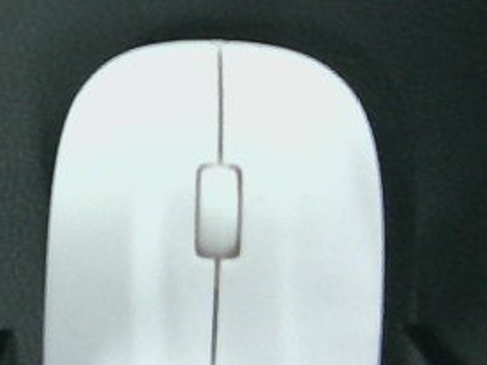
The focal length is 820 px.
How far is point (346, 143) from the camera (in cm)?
14.1
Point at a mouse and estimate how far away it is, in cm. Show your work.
Position in the image: (214, 288)
Edges: (46, 265), (383, 265)
Size in the image = 383 - 46 = 337 px
Real size ≈ 5.9 cm
Depth = focal length · real size / size in the image = 820 · 5.9 / 337 = 14.4 cm
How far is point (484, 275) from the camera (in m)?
0.159
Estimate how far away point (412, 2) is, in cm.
15.1
